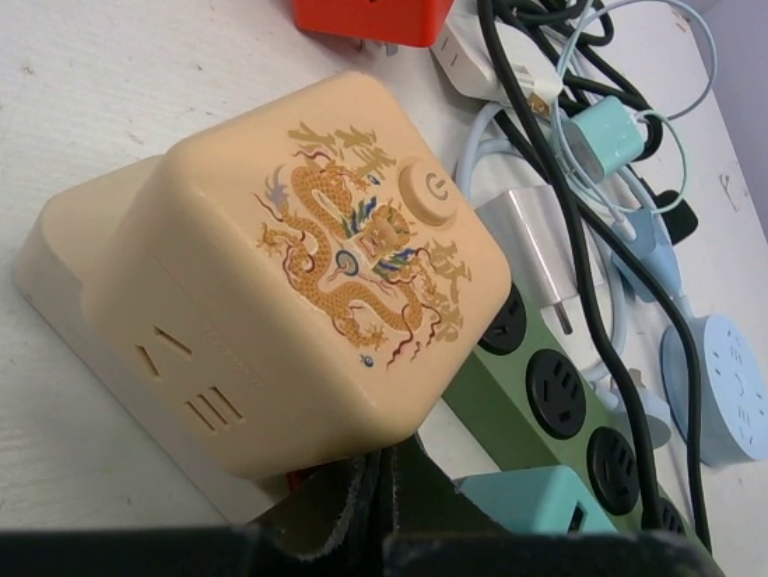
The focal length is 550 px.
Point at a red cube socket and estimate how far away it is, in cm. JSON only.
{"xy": [404, 16], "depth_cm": 20.8}
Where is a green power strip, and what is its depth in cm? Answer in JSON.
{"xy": [516, 392], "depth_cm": 20.5}
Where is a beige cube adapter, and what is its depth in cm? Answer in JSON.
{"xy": [280, 284], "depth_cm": 7.9}
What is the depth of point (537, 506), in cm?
12.6
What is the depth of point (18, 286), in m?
0.13
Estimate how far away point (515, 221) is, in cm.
24.3
